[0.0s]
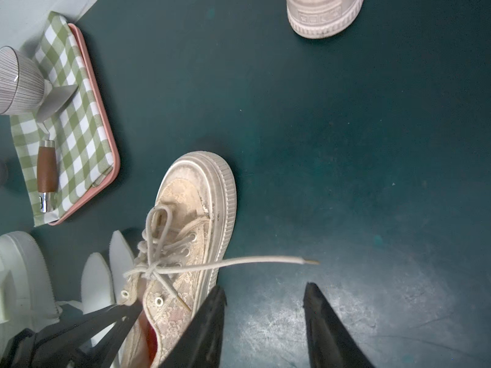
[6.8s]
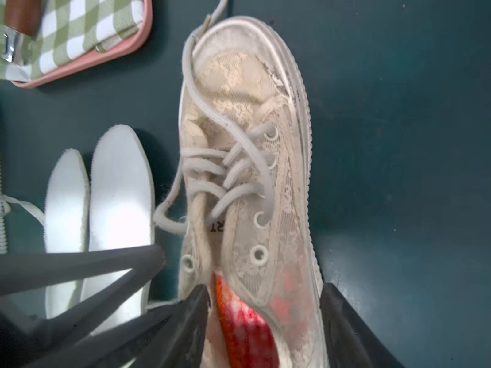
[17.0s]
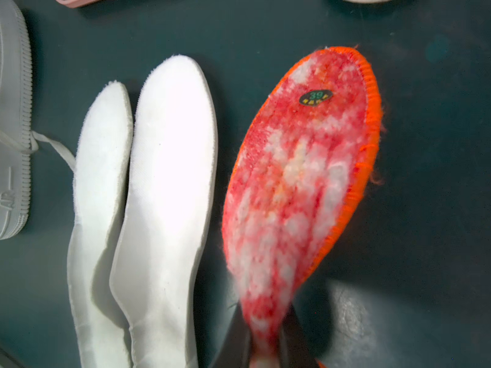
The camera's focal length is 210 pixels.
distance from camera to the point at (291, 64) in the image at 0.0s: 0.239 m
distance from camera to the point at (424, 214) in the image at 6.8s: 0.137 m
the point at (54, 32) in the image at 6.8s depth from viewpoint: 0.254 m
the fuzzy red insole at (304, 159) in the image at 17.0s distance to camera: 0.087 m
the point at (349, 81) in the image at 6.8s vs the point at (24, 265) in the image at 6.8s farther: the point at (349, 81) in the image at 6.8s
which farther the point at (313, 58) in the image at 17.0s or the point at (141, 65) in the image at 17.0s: the point at (141, 65) in the image at 17.0s
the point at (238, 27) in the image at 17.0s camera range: 0.161 m
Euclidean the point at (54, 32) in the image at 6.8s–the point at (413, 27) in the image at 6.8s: 0.369 m
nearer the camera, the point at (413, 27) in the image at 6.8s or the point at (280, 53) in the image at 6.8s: the point at (280, 53) in the image at 6.8s
